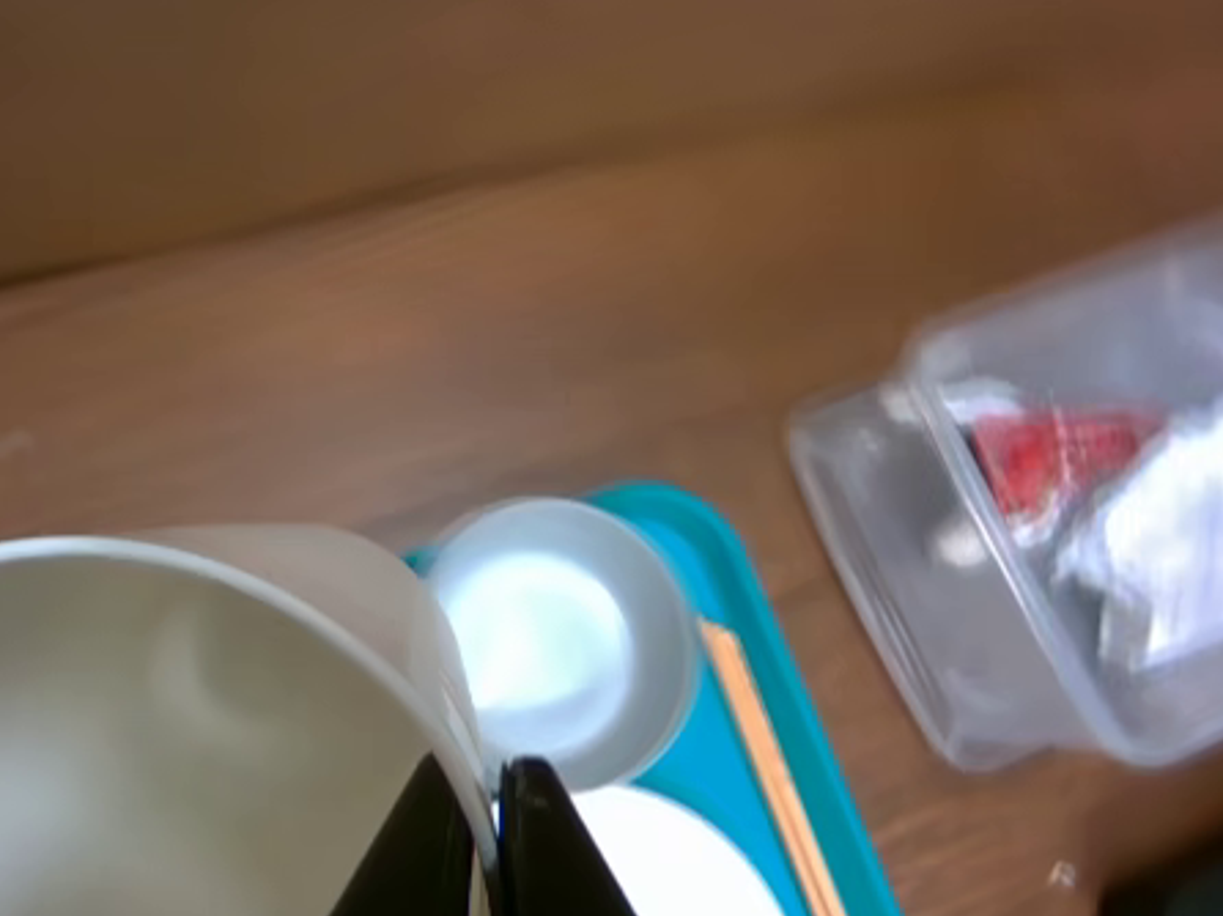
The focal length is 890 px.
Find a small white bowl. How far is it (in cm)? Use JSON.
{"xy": [552, 585], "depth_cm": 40.5}
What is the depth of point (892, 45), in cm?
49.3
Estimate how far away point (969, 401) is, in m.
0.481
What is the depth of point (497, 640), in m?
0.400
